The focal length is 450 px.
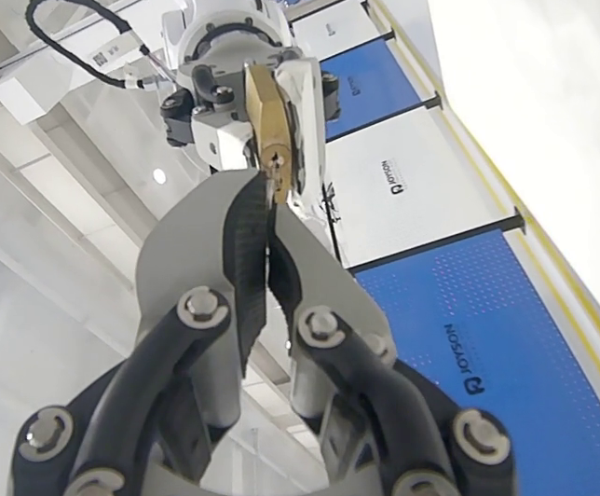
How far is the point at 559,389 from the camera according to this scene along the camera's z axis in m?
2.10

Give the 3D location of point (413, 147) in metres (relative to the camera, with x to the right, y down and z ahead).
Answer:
(0.869, -0.769, 3.417)

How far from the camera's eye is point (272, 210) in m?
0.12

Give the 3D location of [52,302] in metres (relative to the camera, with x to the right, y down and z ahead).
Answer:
(-2.286, 0.510, 4.017)

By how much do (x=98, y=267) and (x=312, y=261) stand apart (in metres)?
5.03

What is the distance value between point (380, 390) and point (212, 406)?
0.04m

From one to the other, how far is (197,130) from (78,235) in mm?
4830

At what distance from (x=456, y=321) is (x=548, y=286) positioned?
51.0 centimetres

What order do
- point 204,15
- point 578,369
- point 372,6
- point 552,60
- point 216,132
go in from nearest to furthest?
point 216,132, point 204,15, point 552,60, point 578,369, point 372,6

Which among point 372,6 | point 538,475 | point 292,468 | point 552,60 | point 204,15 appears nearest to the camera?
point 204,15

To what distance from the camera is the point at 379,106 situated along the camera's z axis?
386.9 cm

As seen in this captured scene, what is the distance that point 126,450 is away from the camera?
0.07 meters

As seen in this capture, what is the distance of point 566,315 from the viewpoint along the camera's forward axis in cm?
228.9

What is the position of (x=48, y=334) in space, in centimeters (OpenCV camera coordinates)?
(-221.5, 76.7, 384.9)

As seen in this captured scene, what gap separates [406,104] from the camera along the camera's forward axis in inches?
148.13

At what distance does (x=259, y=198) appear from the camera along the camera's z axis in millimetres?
119

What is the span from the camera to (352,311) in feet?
0.32

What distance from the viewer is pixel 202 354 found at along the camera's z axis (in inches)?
3.29

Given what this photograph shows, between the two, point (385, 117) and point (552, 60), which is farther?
point (385, 117)

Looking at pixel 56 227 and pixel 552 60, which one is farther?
pixel 56 227

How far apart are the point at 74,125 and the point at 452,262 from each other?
13.086 ft

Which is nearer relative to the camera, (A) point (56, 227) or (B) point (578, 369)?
(B) point (578, 369)

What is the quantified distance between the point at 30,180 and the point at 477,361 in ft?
13.15
